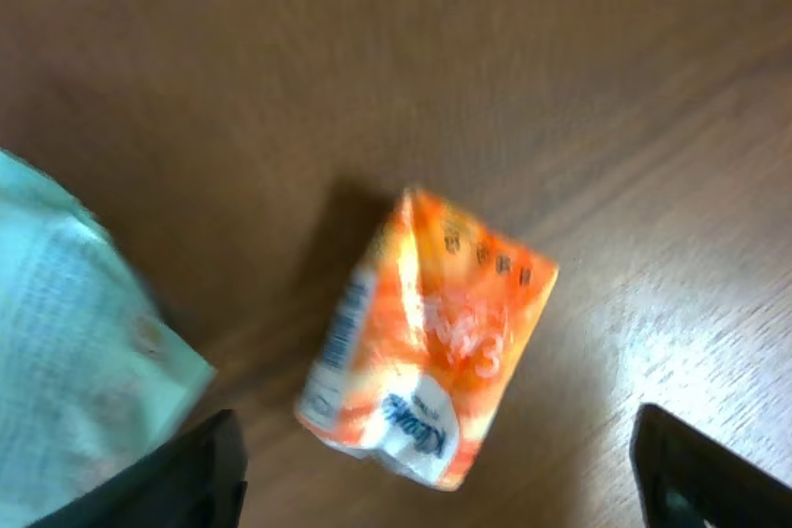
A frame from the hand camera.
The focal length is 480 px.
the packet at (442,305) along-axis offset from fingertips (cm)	5
